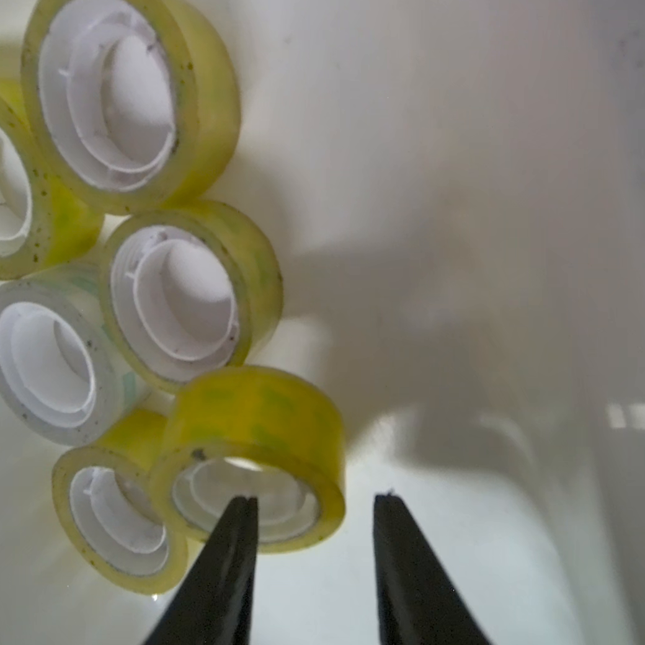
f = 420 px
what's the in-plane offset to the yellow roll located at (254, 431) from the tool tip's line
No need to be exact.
1 centimeter left; 3 centimeters up

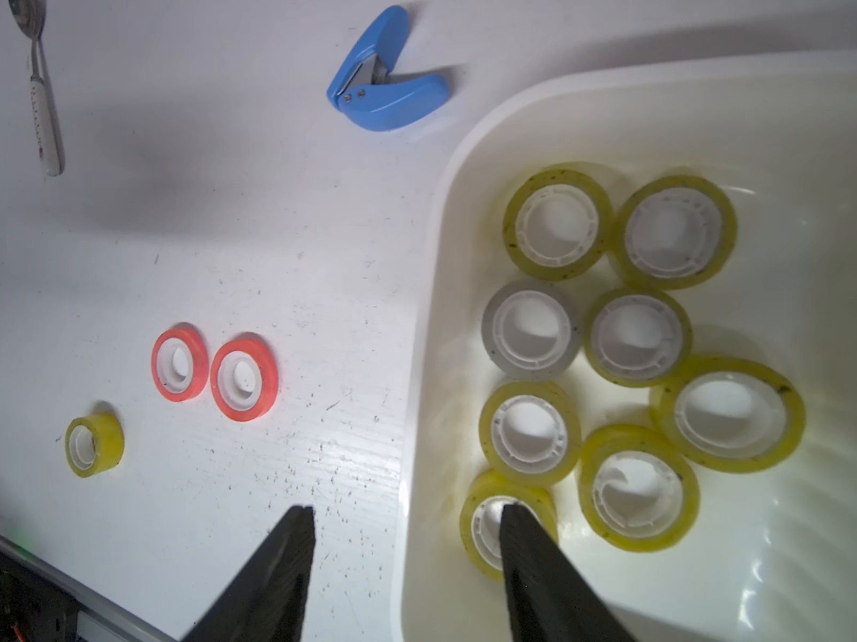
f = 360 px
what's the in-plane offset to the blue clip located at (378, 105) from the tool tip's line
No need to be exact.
1 centimeter left; 10 centimeters up

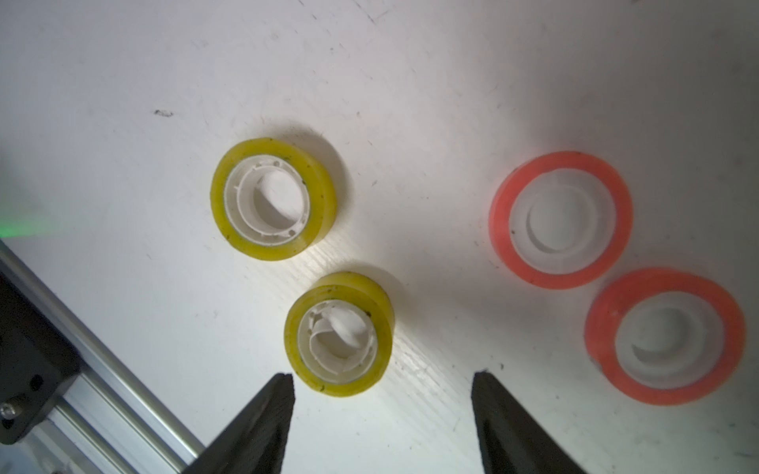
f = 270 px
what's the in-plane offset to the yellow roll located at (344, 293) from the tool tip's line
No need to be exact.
2 centimeters left; 2 centimeters up

